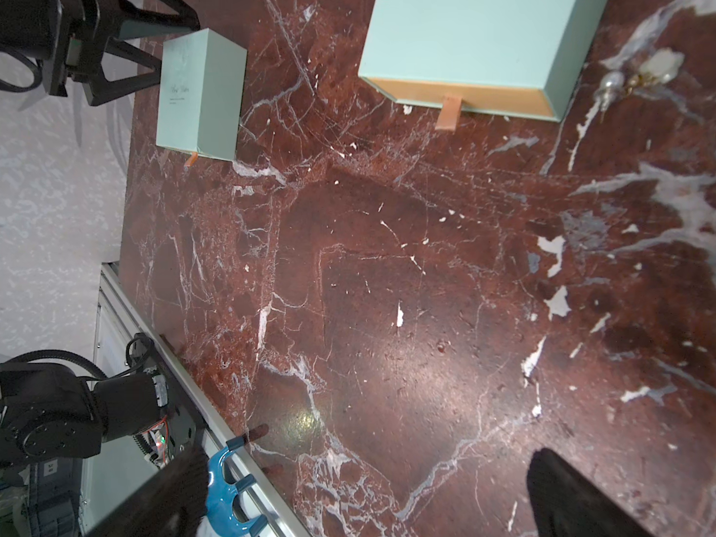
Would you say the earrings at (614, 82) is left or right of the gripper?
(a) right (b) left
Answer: (a) right
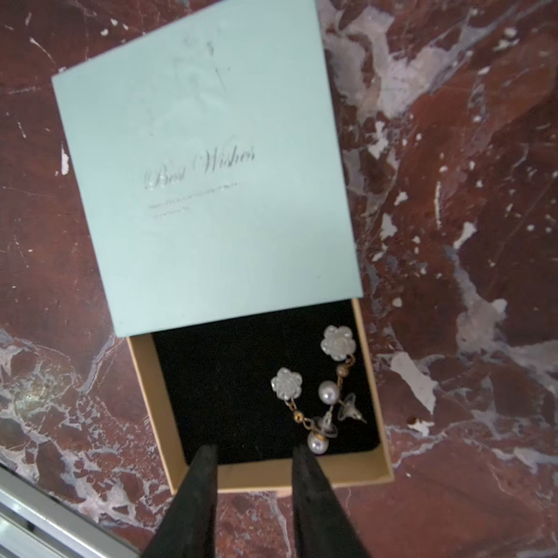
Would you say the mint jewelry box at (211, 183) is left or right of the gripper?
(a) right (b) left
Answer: (b) left
